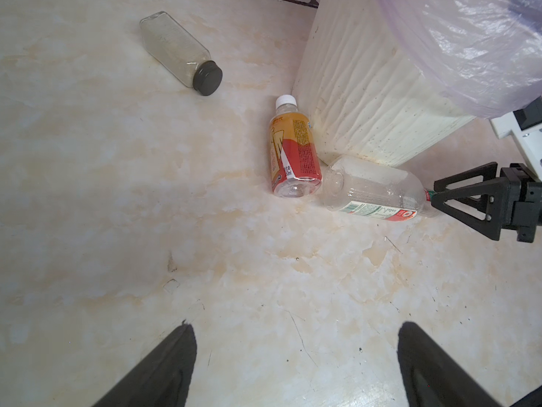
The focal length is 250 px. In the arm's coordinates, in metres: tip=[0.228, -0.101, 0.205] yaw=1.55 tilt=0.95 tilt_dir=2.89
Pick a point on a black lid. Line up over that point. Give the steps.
Black lid: pixel (207, 76)
Where the gripper would land: (236, 333)
Offset right in the picture ≈ -0.069 m
Offset up in the picture ≈ 0.282 m
Picture right, in the arm's axes = (cos(yaw), sin(yaw)) = (cos(1.55), sin(1.55)) = (0.021, 1.000)
Picture up, in the arm's axes = (-sin(yaw), cos(yaw)) = (-1.000, 0.021)
Move = offset right × picture right + offset up × picture up = -0.069 × (0.021, 1.000) + 0.282 × (-1.000, 0.021) = (-0.283, -0.063) m
New position = tip + move = (0.228, -0.101) + (-0.283, -0.063) = (-0.055, -0.164) m
Length of the move = √((-0.283)² + (-0.063)²) = 0.290 m
Lined up before moving (within 0.02 m)? 0.290 ≥ 0.02, so no
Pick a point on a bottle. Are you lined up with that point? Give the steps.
Bottle: pixel (175, 48)
Where the gripper would land: (236, 333)
Offset right in the picture ≈ -0.112 m
Offset up in the picture ≈ 0.307 m
Picture right, in the arm's axes = (cos(yaw), sin(yaw)) = (cos(1.55), sin(1.55)) = (0.021, 1.000)
Picture up, in the arm's axes = (-sin(yaw), cos(yaw)) = (-1.000, 0.021)
Move = offset right × picture right + offset up × picture up = -0.112 × (0.021, 1.000) + 0.307 × (-1.000, 0.021) = (-0.309, -0.106) m
New position = tip + move = (0.228, -0.101) + (-0.309, -0.106) = (-0.081, -0.207) m
Length of the move = √((-0.309)² + (-0.106)²) = 0.327 m
Lined up (within 0.02 m)? 0.327 ≥ 0.02, so no
